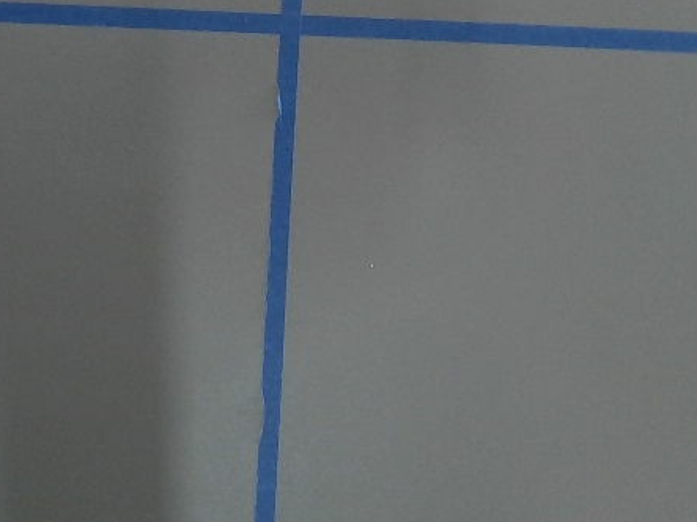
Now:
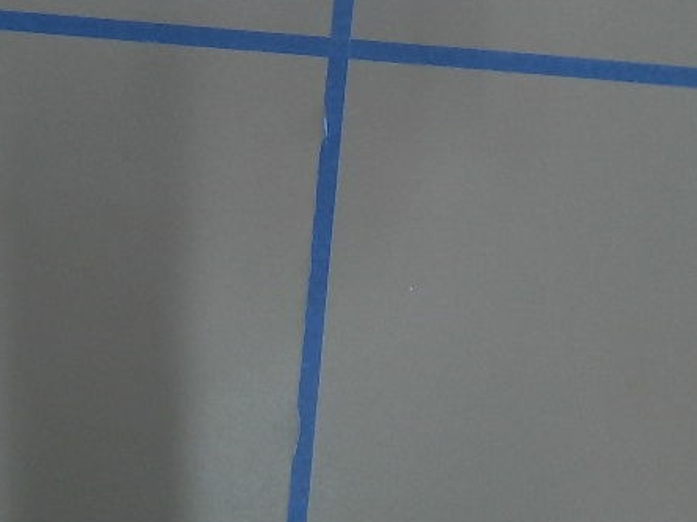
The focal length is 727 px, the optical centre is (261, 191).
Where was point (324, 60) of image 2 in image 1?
[276, 37]
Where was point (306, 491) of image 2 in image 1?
[273, 474]
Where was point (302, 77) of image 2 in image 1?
[255, 55]
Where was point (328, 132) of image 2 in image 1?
[282, 111]
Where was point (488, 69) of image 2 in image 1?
[443, 41]
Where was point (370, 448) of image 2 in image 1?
[337, 429]
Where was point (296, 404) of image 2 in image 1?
[260, 387]
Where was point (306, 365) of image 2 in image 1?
[269, 347]
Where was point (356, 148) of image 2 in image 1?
[311, 126]
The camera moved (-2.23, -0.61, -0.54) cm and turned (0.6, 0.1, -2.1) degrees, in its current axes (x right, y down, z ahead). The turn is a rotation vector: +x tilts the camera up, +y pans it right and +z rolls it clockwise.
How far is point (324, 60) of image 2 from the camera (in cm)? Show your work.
Match in image 1: (276, 37)
Lens distortion: small
With the camera's turn undone = (276, 37) rotated by (-0.6, -0.1, 2.1) degrees = (280, 46)
Disparity in x = 280 - 324 = -44 px
Pixels from centre = 280 - 261 = 19 px
Depth = (focal length · move right - pixels from centre · move ahead) / disparity = (727 · (-2.23) - 19 · (-0.54)) / (-44) = (-1621.21 - (-10.26)) / (-44) = -1610.95 / (-44) = 36.6 cm
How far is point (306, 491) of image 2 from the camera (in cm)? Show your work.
Match in image 1: (273, 474)
Lens distortion: small
With the camera's turn undone = (273, 474) rotated by (-0.6, -0.1, 2.1) degrees = (261, 483)
Disparity in x = 261 - 306 = -45 px
Pixels from centre = 261 - 261 = 0 px
Depth = (focal length · move right - pixels from centre · move ahead) / disparity = (727 · (-2.23) - 0 · (-0.54)) / (-45) = (-1621.21 - 0) / (-45) = -1621.21 / (-45) = 36.0 cm
